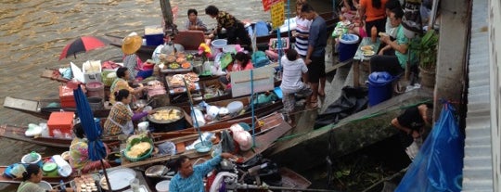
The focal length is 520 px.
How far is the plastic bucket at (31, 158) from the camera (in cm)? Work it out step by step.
Endpoints: (20, 161), (42, 162)
Real size ≈ 39.7 cm
Size in pixels = √((42 − 20)² + (162 − 161)²) = 22 px
Distance from the camera = focal length × real size ÷ size in pixels = 520 × 39.7 ÷ 22 = 938.4 cm
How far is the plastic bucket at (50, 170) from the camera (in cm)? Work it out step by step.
Endpoints: (41, 169), (57, 169)
Real size ≈ 27.4 cm
Size in pixels = 57 − 41 = 16 px
Distance from the camera = focal length × real size ÷ size in pixels = 520 × 27.4 ÷ 16 = 890.5 cm
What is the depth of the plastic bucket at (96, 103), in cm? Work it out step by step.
Endpoints: (89, 103), (103, 103)
Real size ≈ 30.6 cm
Size in pixels = 103 − 89 = 14 px
Distance from the camera = focal length × real size ÷ size in pixels = 520 × 30.6 ÷ 14 = 1136.6 cm
